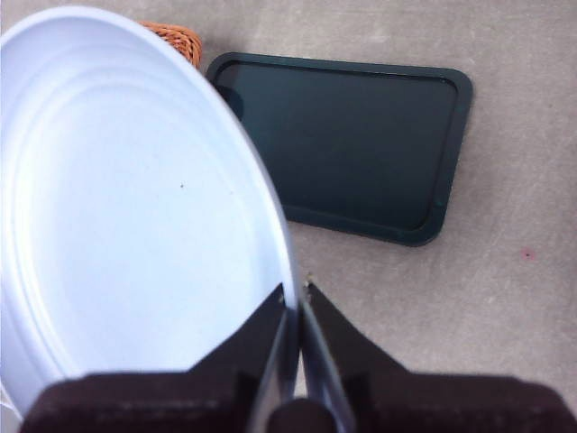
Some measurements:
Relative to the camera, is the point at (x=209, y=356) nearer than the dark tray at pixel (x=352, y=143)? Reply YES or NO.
YES.
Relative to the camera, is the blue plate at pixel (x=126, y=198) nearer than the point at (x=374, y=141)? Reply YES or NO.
YES.
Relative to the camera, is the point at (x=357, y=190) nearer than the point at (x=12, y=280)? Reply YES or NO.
NO.
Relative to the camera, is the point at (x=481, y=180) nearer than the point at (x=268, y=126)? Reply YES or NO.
YES.
